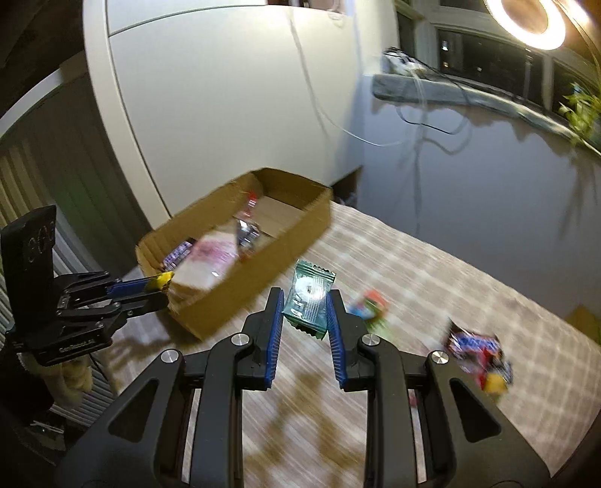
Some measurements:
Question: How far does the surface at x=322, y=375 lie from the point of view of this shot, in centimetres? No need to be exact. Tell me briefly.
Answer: The surface at x=322, y=375 sits 19cm from the camera.

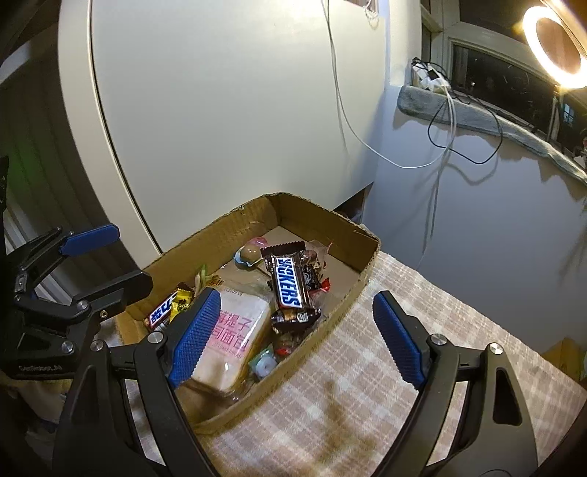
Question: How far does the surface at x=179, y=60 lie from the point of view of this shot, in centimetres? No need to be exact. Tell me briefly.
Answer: The surface at x=179, y=60 sits 18cm from the camera.

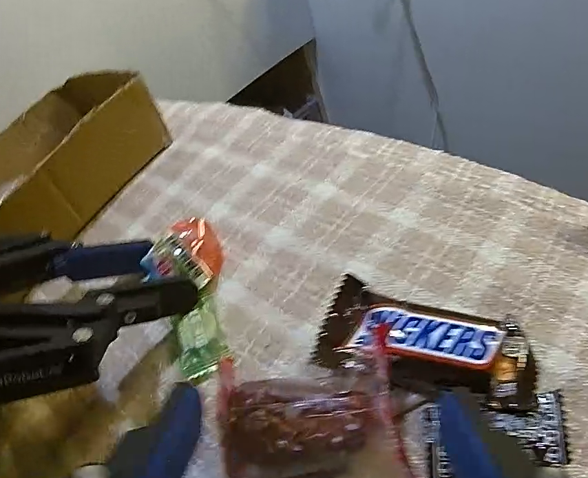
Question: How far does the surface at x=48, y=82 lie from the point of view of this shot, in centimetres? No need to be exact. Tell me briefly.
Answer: The surface at x=48, y=82 sits 42cm from the camera.

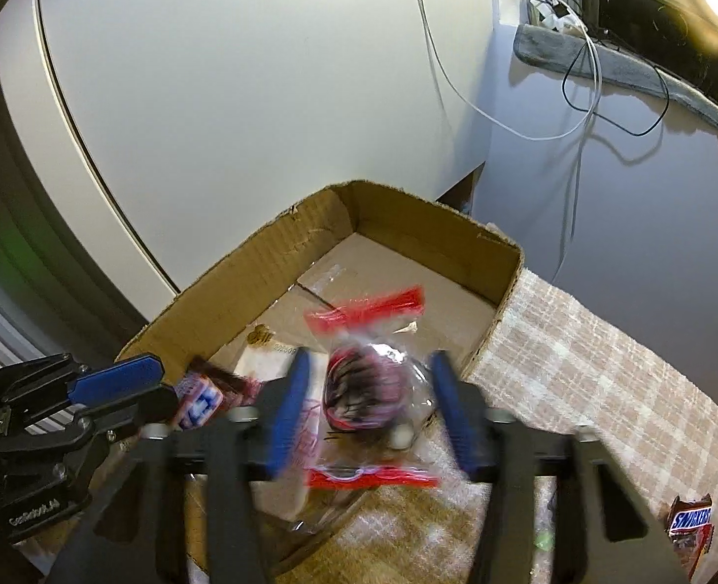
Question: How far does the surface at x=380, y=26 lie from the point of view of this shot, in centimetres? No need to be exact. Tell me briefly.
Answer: The surface at x=380, y=26 sits 24cm from the camera.

